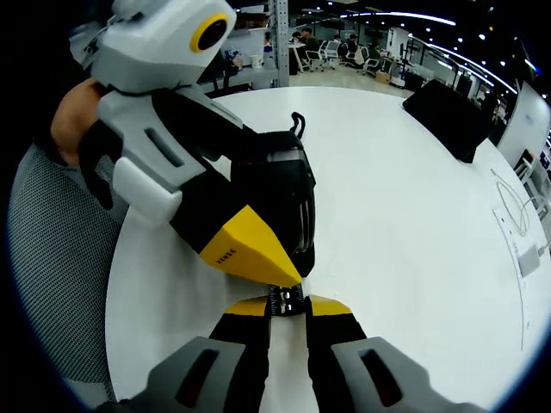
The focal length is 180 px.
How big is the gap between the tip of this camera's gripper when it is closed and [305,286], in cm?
1.4

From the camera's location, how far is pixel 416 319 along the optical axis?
10.1cm

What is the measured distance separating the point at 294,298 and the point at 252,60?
1160mm

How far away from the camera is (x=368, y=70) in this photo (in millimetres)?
3233

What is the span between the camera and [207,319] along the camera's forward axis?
114mm

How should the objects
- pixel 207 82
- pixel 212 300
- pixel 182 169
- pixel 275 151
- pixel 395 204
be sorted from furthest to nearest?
pixel 207 82 > pixel 395 204 > pixel 212 300 > pixel 275 151 > pixel 182 169

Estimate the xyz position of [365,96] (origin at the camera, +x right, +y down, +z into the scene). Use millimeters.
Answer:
(211, -293, 366)

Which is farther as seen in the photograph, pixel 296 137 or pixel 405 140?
pixel 405 140

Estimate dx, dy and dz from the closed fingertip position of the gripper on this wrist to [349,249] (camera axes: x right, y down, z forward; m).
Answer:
(0.052, -0.030, 0.019)

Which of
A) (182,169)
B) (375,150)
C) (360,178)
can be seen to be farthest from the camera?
(375,150)

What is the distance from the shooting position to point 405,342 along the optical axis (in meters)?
0.091

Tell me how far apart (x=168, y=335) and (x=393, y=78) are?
16.526 feet

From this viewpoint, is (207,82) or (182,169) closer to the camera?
(182,169)

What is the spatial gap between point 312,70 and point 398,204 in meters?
4.498

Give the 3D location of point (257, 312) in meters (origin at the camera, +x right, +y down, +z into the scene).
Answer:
(-0.013, 0.052, 0.082)

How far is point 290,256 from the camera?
104 mm

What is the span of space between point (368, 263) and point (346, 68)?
551.6 cm

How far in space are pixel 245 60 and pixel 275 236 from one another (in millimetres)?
1162

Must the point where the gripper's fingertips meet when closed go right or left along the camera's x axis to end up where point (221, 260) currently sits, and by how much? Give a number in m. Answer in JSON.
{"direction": "left", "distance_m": 0.029}

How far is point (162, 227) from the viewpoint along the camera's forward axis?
0.165m

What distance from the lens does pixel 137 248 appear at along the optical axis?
0.150 metres

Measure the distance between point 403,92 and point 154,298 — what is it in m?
4.707

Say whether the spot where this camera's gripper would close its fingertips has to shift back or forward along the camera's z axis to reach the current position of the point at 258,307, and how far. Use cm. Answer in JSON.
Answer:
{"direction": "back", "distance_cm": 3.8}

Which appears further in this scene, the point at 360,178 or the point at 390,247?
the point at 360,178

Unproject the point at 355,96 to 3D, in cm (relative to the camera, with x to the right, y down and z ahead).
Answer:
(18.0, -28.2, 36.0)

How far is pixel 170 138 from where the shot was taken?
6.4 cm

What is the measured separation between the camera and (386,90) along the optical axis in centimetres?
261.8
